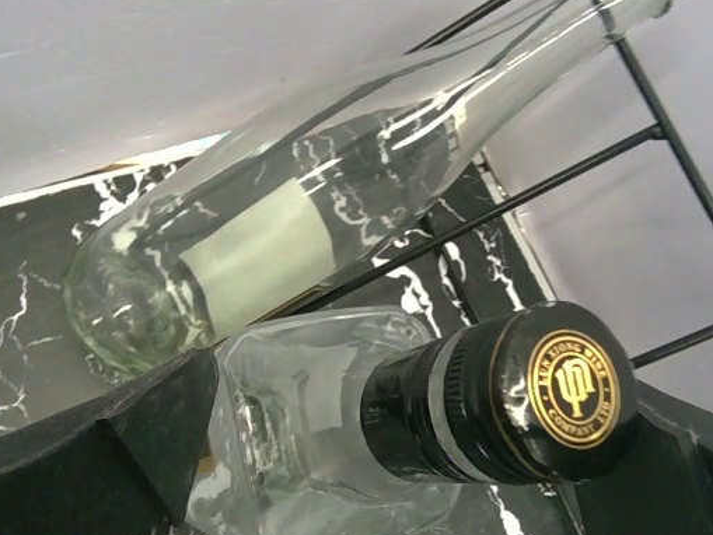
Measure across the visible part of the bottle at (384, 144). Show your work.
Real size ≈ 7.8 cm
Endpoints: (338, 79), (428, 207)
Apparent size = √((428 - 338)² + (207 - 79)²) = 156 px
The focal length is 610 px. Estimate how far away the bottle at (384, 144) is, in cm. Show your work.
Depth = focal length · real size / apparent size = 610 · 7.8 / 156 = 30.5 cm
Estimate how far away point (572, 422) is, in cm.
9.6
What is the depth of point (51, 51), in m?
0.27
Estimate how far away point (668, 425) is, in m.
0.09
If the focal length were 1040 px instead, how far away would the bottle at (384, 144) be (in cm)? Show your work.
Depth = focal length · real size / apparent size = 1040 · 7.8 / 156 = 52.0 cm
